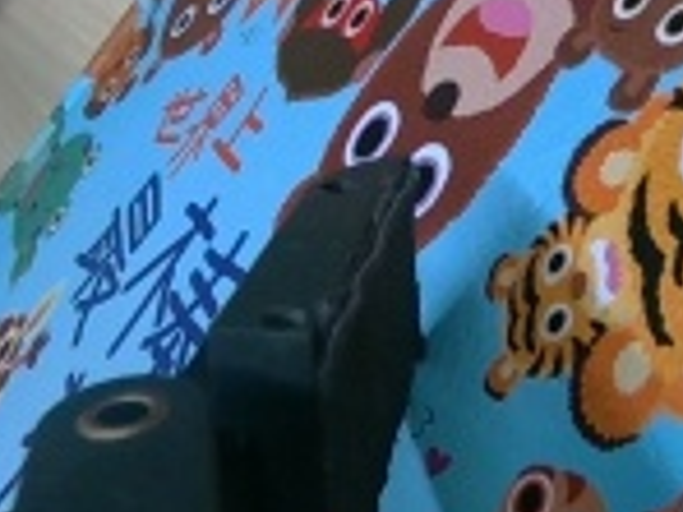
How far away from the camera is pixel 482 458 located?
92 millimetres

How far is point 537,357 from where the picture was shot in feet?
0.301

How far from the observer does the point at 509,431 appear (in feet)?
0.299

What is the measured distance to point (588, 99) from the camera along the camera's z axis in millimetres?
108

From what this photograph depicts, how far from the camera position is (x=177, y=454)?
68 mm

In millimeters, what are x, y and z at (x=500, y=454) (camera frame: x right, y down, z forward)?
(14, 18, 91)

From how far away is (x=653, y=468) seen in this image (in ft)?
0.251

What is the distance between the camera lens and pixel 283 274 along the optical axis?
0.083 metres

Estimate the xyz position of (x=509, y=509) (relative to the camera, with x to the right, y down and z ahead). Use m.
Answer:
(0.015, 0.022, 0.087)

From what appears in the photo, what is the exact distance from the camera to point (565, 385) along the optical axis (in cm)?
8.8

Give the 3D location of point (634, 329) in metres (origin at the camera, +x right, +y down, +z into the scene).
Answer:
(0.025, 0.006, 0.084)

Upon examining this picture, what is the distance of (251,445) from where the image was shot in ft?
0.252
